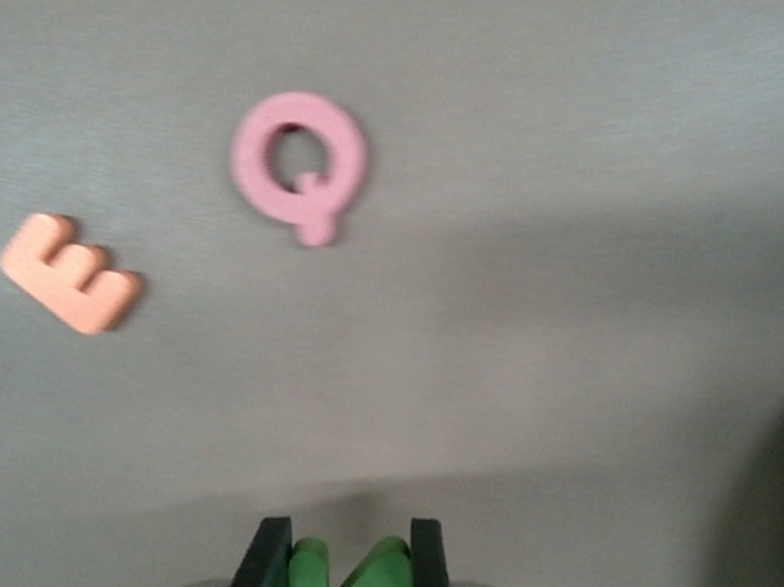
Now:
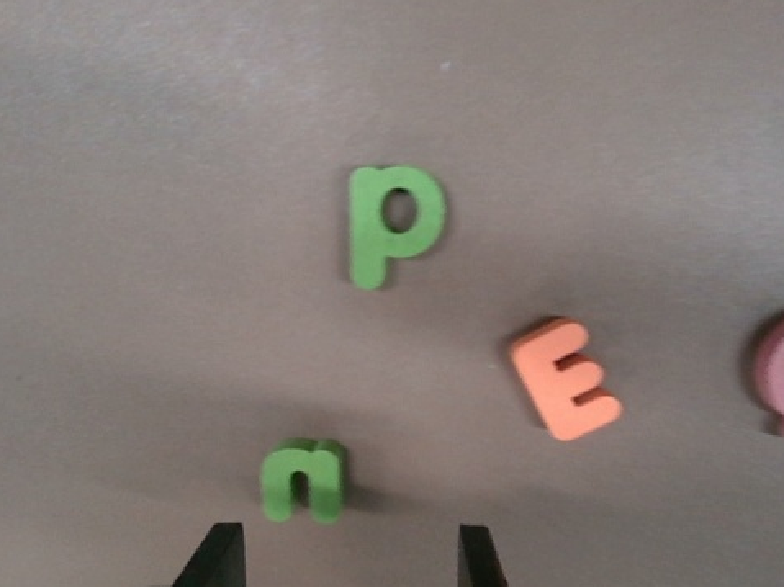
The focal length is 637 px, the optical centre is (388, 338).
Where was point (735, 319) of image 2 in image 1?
[205, 149]
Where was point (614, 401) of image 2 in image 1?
[117, 275]
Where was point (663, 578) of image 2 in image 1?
[287, 440]
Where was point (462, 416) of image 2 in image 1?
[9, 349]
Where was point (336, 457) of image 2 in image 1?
out of view
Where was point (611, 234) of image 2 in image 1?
[49, 117]
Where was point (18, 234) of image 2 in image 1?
out of view
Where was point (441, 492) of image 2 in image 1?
[31, 435]
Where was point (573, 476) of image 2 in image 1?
[143, 368]
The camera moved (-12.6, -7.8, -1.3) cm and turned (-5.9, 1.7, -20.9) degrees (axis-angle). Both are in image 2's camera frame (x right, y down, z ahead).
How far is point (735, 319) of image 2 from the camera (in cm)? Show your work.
Match in image 1: (205, 149)
Lens distortion: small
With the camera's turn undone = (205, 149) rotated by (5.9, -1.7, 20.9) degrees = (273, 15)
Disparity in x = 273 - 735 = -462 px
Pixels from centre = 273 - 388 = -115 px
Depth = (focal length * move right - pixels from centre * move ahead) / disparity = (637 * (-12.6) - (-115) * (-1.3)) / (-462) = (-8026.2 - 149.5) / (-462) = -8175.7 / (-462) = 17.7 cm
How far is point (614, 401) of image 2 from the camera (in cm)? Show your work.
Match in image 1: (117, 275)
Lens distortion: small
With the camera's turn undone = (117, 275) rotated by (5.9, -1.7, 20.9) degrees = (142, 108)
Disparity in x = 142 - 614 = -472 px
Pixels from centre = 142 - 388 = -246 px
Depth = (focal length * move right - pixels from centre * move ahead) / disparity = (637 * (-12.6) - (-246) * (-1.3)) / (-472) = (-8026.2 - 319.8) / (-472) = -8346 / (-472) = 17.7 cm
